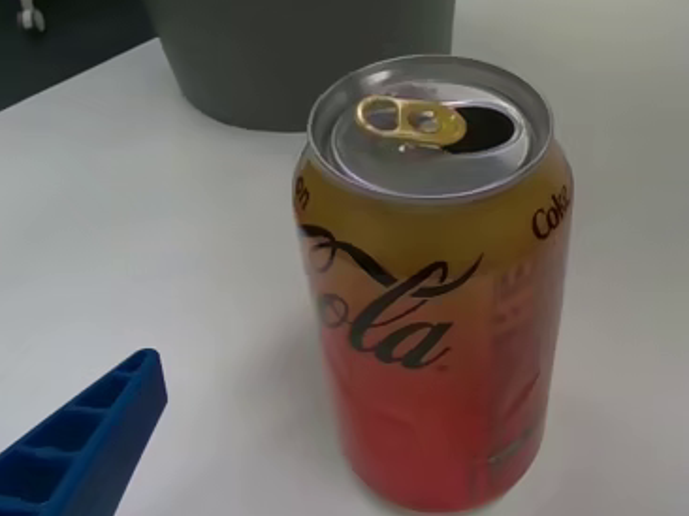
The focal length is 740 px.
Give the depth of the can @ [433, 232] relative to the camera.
0.149 m
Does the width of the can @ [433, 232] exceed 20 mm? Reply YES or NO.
YES
